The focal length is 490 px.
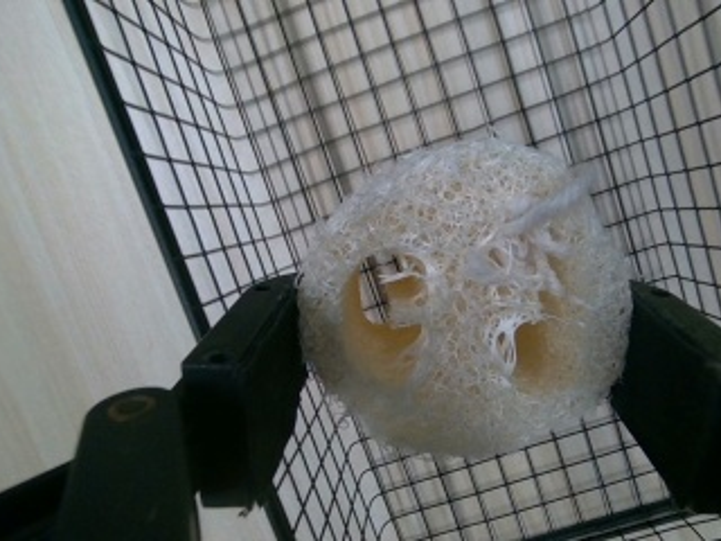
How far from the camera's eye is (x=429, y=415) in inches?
3.06

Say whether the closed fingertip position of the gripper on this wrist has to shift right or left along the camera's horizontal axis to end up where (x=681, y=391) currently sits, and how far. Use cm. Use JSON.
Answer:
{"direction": "right", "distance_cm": 2.8}

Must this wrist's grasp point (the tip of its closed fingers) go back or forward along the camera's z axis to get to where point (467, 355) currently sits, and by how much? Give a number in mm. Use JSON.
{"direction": "back", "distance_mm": 37}

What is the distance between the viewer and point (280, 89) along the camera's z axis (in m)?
0.19

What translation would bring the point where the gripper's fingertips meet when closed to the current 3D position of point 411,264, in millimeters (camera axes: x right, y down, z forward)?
(-11, -7, -36)

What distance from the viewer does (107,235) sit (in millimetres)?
211

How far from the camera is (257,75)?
0.635 ft

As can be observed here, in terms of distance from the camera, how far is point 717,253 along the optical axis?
0.18m

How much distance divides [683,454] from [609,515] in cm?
16.8

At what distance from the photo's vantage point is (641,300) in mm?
79

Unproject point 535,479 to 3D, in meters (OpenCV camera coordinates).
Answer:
(0.075, 0.089, 0.203)

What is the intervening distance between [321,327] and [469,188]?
0.03m

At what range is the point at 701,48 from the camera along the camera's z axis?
0.17 meters

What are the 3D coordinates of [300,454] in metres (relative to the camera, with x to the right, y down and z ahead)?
(-0.024, 0.076, 0.205)

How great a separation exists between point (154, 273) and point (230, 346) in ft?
0.50

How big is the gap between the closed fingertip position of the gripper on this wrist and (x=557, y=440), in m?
0.13

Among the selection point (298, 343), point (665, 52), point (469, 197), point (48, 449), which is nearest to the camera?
point (469, 197)

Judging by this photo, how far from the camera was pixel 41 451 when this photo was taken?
22.9 centimetres

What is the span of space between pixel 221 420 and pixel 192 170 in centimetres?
15.4

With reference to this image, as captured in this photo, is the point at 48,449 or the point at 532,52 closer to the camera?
the point at 532,52

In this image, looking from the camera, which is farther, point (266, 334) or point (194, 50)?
point (194, 50)

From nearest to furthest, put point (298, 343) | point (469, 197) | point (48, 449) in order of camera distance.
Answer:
1. point (469, 197)
2. point (298, 343)
3. point (48, 449)

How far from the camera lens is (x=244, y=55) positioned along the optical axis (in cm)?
19.3

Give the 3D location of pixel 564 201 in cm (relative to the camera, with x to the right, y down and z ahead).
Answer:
(3.0, -1.0, 6.8)

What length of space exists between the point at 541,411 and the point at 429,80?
5.71 inches

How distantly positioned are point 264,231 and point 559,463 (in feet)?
0.52
